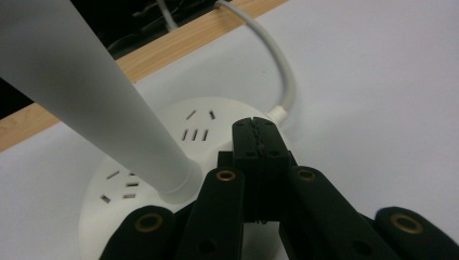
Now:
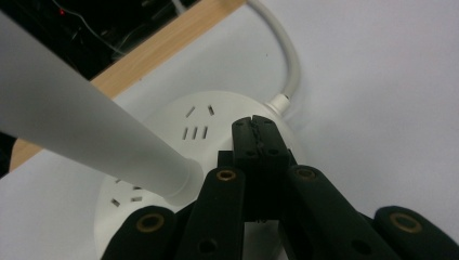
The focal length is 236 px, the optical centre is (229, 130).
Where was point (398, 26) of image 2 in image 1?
[382, 58]
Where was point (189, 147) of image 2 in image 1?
[189, 148]
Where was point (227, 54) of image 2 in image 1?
[225, 67]
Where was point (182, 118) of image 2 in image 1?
[182, 120]
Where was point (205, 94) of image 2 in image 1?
[206, 100]
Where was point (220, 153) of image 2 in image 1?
[220, 154]
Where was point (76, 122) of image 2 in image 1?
[103, 101]
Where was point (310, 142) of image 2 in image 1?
[302, 153]
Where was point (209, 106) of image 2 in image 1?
[210, 111]
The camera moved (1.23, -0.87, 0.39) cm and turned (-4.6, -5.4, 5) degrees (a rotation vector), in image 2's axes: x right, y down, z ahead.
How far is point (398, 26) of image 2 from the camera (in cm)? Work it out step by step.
Match in image 1: (382, 58)
Lens distortion: small
Without the rotation = (382, 58) rotated by (4.6, 5.4, -5) degrees = (413, 15)
Parallax in x = 413 - 398 = 15 px
Pixels from centre = 413 - 229 = 184 px
Depth = (focal length * move right - pixels from centre * move ahead) / parallax = (236 * 1.23 - 184 * 0.39) / 15 = (290.28 - 71.76) / 15 = 218.52 / 15 = 14.6 cm
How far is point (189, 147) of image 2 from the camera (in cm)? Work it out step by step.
Match in image 1: (189, 148)
Lens distortion: small
Without the rotation = (189, 148) rotated by (4.6, 5.4, -5) degrees = (213, 131)
Parallax in x = 213 - 189 = 24 px
Pixels from centre = 213 - 229 = -16 px
Depth = (focal length * move right - pixels from centre * move ahead) / parallax = (236 * 1.23 - (-16) * 0.39) / 24 = (290.28 - (-6.24)) / 24 = 296.52 / 24 = 12.4 cm
